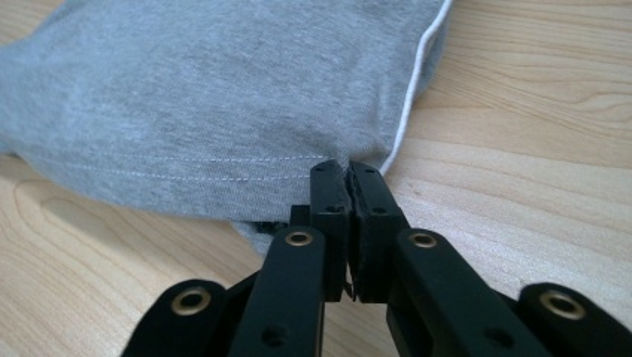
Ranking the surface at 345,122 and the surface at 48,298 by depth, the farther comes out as the surface at 48,298.
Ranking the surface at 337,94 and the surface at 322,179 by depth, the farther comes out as the surface at 337,94.
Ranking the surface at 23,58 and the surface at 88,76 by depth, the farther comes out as the surface at 23,58.
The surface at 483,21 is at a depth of 17.3 centimeters.
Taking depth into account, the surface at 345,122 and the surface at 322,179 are 2.7 centimeters apart.
